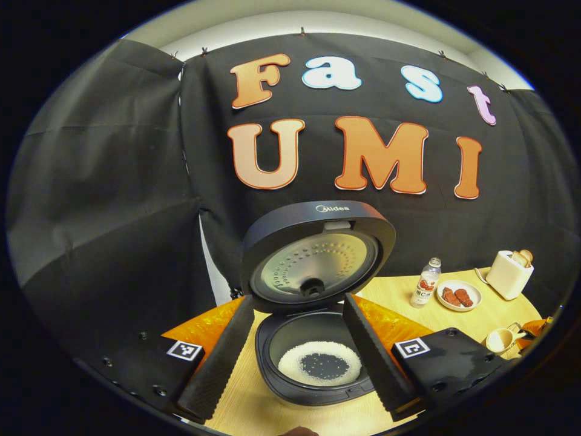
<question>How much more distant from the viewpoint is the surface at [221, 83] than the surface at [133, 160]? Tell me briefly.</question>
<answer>Around 166 mm deeper.</answer>
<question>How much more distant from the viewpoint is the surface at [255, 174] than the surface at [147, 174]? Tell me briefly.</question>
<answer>Around 201 mm deeper.</answer>
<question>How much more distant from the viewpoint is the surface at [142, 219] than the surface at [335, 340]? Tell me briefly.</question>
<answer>Around 209 mm deeper.</answer>
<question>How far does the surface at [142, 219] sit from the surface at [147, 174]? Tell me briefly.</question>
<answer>Looks like 196 mm.</answer>
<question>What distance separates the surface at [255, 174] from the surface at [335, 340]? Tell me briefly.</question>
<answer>Roughly 716 mm in a straight line.</answer>
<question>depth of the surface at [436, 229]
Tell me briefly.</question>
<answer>Somewhere near 611 mm.</answer>
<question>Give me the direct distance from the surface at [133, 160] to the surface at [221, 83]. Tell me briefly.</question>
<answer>Straight line: 568 mm.</answer>
